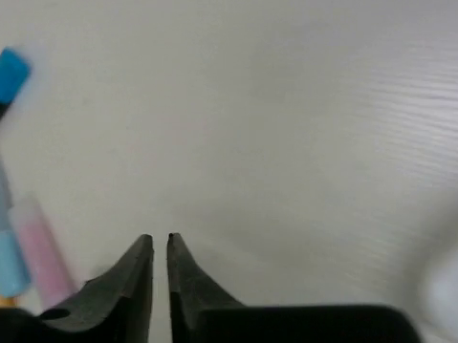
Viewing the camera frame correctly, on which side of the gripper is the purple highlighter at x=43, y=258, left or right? left
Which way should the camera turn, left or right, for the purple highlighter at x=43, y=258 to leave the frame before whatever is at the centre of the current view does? right
